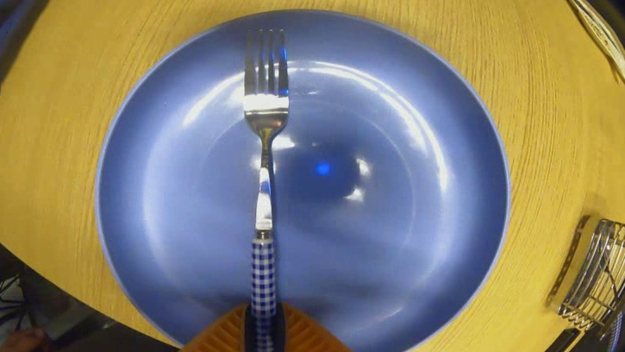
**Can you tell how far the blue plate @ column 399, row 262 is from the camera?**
Approximately 144 millimeters

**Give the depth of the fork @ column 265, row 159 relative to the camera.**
Approximately 132 millimeters

